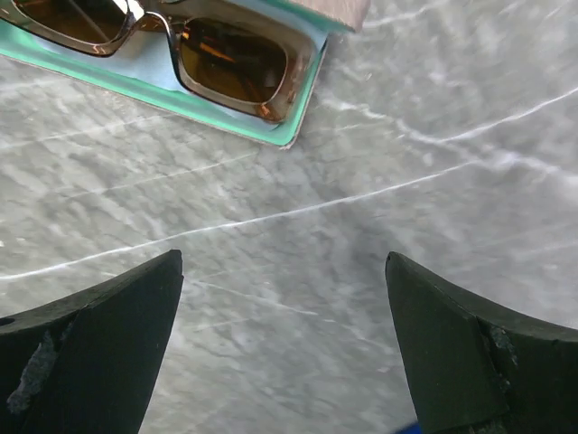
At what distance from the camera does the sunglasses located at <229, 63> appear?
Options: 78 millimetres | 170 millimetres
170 millimetres

Need to know the nearer one: the spot at pixel <103, 175> or the spot at pixel <350, 390>.
Options: the spot at pixel <350, 390> | the spot at pixel <103, 175>
the spot at pixel <103, 175>

i need the depth for the spot at pixel <87, 104>
Options: 371 millimetres | 196 millimetres
196 millimetres

ok so the spot at pixel <123, 207> and the spot at pixel <516, 248>, which one is further away from the camera in this shot
Options: the spot at pixel <516, 248> | the spot at pixel <123, 207>
the spot at pixel <516, 248>

Let me check the distance from the spot at pixel <350, 390> to the sunglasses located at <229, 63>.
Options: 474 millimetres | 265 millimetres
265 millimetres

Distance from the spot at pixel <516, 248> to the spot at pixel <263, 115>?
Options: 211 millimetres | 382 millimetres
211 millimetres

Which one is closer up, the spot at pixel <424, 198> or the spot at pixel <263, 115>?
Options: the spot at pixel <424, 198> | the spot at pixel <263, 115>
the spot at pixel <263, 115>

How far does the spot at pixel <87, 104> sit from the spot at pixel <123, 207>?
Options: 106 millimetres | 180 millimetres | 62 millimetres | 36 millimetres
62 millimetres

